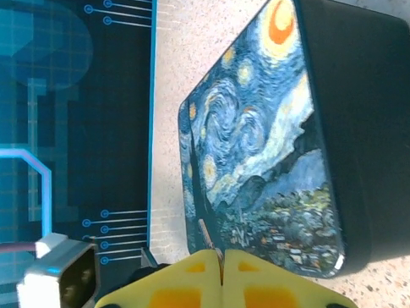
Estimate the camera's range to pixel (347, 182).
12.3cm.
So how far away from us is the thin key @ (206, 235) in this picture?
23.5cm.
Quick sanity check: pixel (119, 197) more than 100cm out from the camera?
No.
Find the depth of pixel (13, 229).
70.0cm.
From this vantage point, how far off is pixel (300, 190)?
13.8cm.
What depth does the camera see pixel (319, 253) at?
12.8cm.
